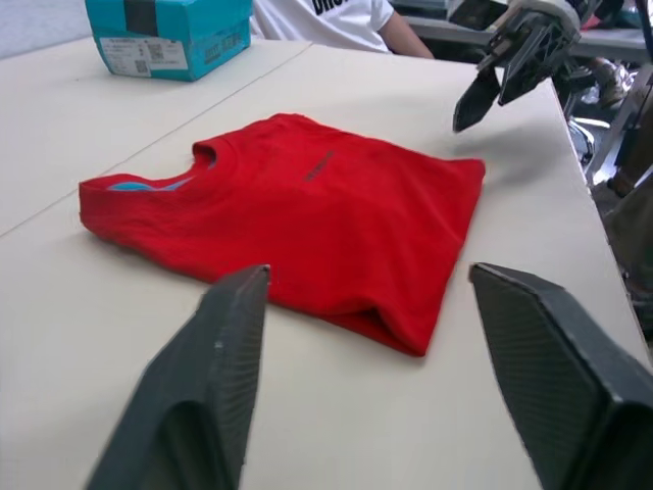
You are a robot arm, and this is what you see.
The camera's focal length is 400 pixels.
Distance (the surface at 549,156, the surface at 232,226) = 321 millimeters
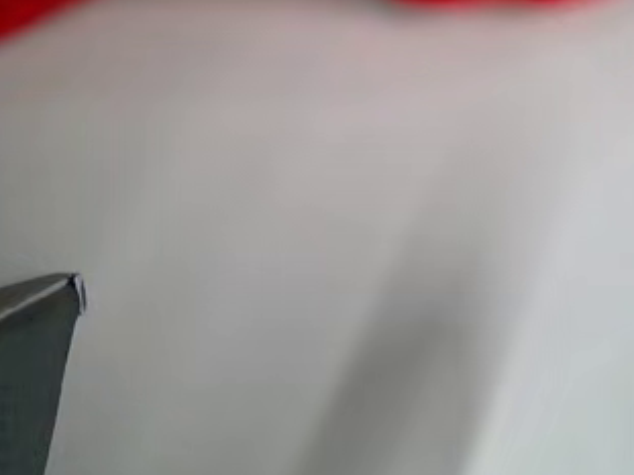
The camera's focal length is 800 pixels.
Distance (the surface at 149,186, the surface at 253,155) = 19 millimeters
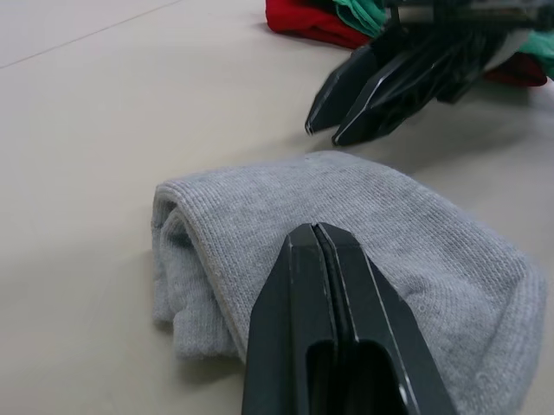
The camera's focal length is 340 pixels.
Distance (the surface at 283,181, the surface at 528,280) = 78 millimeters
